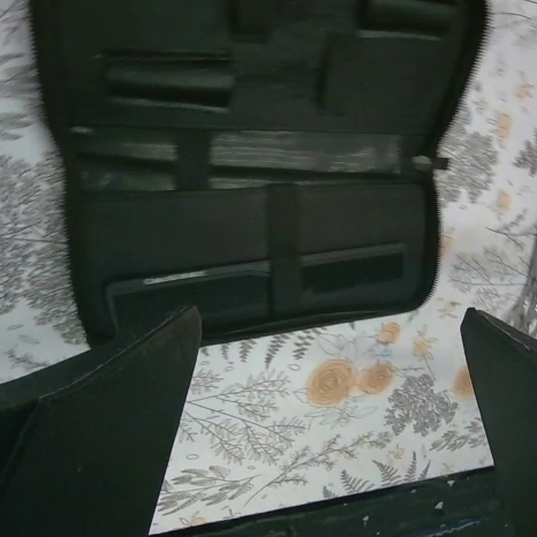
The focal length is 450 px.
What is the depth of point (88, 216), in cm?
21.9
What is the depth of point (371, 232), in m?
0.293
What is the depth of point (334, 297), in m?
0.292
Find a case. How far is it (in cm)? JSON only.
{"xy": [248, 130], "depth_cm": 23.4}
